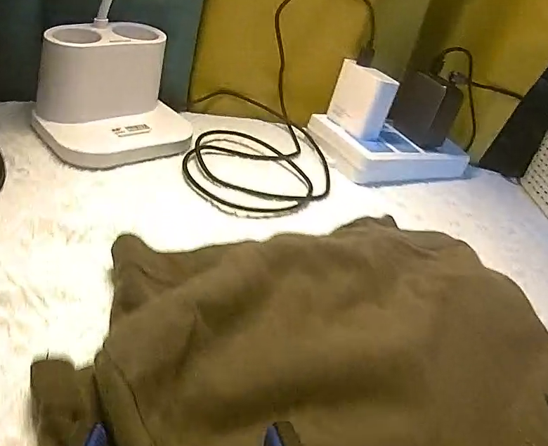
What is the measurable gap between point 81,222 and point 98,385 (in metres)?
0.110

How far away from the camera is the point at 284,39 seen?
331 millimetres

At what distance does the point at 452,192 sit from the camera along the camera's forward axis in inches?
15.88

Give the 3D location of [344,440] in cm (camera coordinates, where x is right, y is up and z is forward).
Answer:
(2.7, -7.2, 13.3)

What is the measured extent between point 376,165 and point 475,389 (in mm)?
207

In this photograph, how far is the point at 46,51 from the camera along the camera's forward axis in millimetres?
241

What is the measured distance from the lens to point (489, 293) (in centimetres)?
20.9

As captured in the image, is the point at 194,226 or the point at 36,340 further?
the point at 194,226

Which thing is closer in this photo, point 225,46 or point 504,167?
point 225,46

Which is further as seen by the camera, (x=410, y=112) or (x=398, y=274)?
(x=410, y=112)

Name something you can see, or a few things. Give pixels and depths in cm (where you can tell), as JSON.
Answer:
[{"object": "olive-brown shirt", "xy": [329, 352], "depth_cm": 15.9}, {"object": "coiled black cable", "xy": [252, 169]}]

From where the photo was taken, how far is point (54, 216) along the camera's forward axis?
20.7 centimetres

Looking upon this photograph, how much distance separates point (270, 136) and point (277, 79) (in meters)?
0.052

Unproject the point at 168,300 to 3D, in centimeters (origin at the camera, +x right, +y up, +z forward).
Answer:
(-3.9, -2.9, 15.7)

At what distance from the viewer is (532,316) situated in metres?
0.202

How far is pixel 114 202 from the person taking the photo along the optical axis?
230mm

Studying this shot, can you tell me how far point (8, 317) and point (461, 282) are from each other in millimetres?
220

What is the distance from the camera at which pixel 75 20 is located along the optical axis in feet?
0.882
